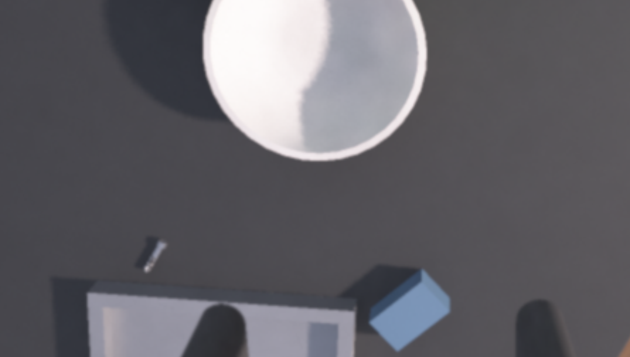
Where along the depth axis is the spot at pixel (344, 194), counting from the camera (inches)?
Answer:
About 15.2 in from the camera.
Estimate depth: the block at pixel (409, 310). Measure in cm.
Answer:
Roughly 38.7 cm from the viewpoint.
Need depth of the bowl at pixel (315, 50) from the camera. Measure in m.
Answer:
That's 0.361 m.
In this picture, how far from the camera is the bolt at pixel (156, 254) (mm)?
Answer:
Its depth is about 405 mm.
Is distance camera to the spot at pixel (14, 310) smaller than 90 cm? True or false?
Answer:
true
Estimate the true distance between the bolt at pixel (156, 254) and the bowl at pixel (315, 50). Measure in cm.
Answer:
It's about 12.5 cm.
